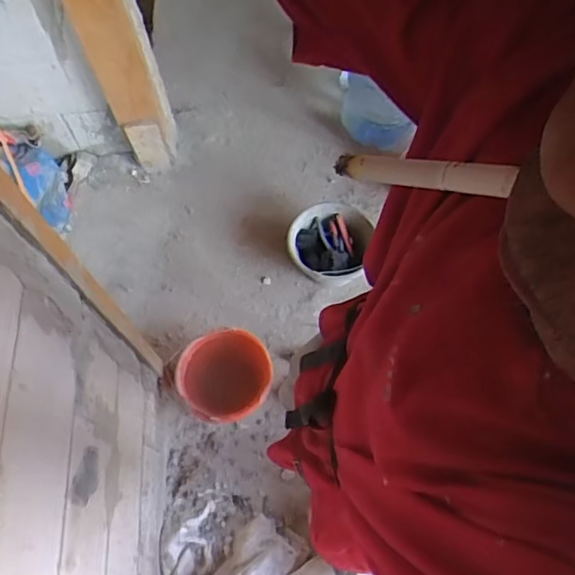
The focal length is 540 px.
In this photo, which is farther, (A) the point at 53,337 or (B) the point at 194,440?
(B) the point at 194,440

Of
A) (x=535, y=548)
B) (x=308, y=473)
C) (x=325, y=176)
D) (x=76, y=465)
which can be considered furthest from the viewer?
(x=325, y=176)

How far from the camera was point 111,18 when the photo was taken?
144.0 centimetres

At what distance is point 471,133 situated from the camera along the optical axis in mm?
254

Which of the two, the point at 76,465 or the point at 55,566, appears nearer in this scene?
the point at 55,566

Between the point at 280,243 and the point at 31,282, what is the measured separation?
1063 mm

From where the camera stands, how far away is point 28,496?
2.375ft

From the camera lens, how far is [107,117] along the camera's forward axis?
183.6cm

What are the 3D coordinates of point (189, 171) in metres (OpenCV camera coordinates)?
(-0.355, -0.420, 1.954)

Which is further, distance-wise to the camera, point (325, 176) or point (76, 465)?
point (325, 176)

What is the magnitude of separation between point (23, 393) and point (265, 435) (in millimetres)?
895

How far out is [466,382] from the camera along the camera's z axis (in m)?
0.24

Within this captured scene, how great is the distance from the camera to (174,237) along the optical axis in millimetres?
1793

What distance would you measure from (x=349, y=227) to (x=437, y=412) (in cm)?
147.5

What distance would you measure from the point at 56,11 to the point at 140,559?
4.624 feet

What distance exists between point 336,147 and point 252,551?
1.38 m

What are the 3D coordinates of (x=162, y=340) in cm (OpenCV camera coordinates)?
(-38.0, 16.1, 163.8)

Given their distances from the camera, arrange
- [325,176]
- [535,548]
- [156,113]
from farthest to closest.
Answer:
[325,176] → [156,113] → [535,548]

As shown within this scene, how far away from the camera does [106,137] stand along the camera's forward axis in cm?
190.2

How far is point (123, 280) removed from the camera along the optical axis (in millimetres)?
1752

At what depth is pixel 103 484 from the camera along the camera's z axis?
101.1 centimetres

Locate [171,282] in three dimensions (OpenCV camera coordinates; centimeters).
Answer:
(-37.4, -1.7, 174.3)

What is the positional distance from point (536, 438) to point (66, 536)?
83.7 centimetres
